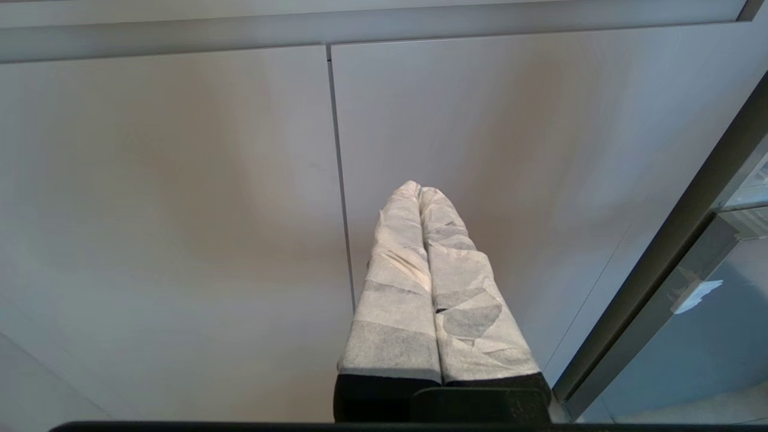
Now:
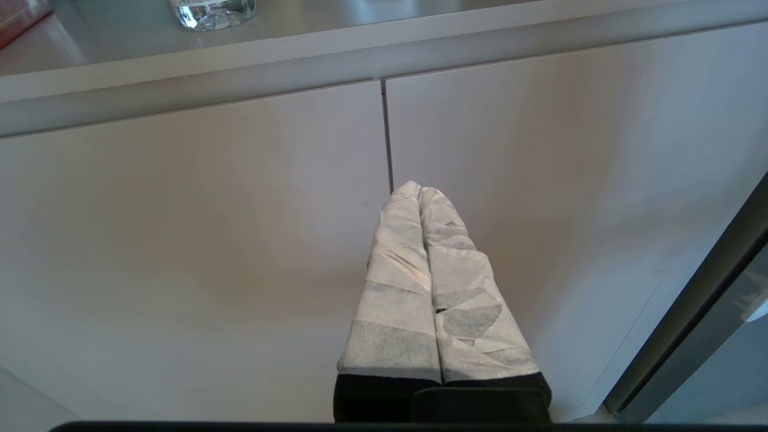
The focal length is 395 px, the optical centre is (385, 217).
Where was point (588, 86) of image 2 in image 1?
[525, 71]
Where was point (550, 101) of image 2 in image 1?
[489, 82]
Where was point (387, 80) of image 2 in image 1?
[333, 46]
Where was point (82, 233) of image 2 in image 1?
[37, 169]
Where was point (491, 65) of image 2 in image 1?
[431, 42]
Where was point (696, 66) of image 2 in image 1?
[626, 63]
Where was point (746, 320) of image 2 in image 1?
[675, 312]
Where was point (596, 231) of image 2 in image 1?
[538, 215]
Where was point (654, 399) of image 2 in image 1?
[596, 387]
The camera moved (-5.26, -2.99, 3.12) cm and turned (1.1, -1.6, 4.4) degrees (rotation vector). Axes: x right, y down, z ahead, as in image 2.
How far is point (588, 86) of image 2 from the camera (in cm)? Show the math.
In image 1: (525, 71)
Lens distortion: small
With the camera's turn undone = (525, 71) rotated by (-1.1, 1.6, -4.4) degrees = (525, 67)
Parallax in x = 525 - 588 = -63 px
Pixels from centre = 525 - 385 = 140 px
Depth = (focal length * move right - pixels from centre * move ahead) / parallax = (395 * (-5.26) - 140 * 3.12) / (-63) = (-2077.7 - 436.8) / (-63) = -2514.5 / (-63) = 39.9 cm
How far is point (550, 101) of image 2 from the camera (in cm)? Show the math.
In image 1: (489, 82)
Lens distortion: small
With the camera's turn undone = (489, 82) rotated by (-1.1, 1.6, -4.4) degrees = (490, 81)
Parallax in x = 490 - 550 = -60 px
Pixels from centre = 490 - 385 = 105 px
Depth = (focal length * move right - pixels from centre * move ahead) / parallax = (395 * (-5.26) - 105 * 3.12) / (-60) = (-2077.7 - 327.6) / (-60) = -2405.3 / (-60) = 40.1 cm
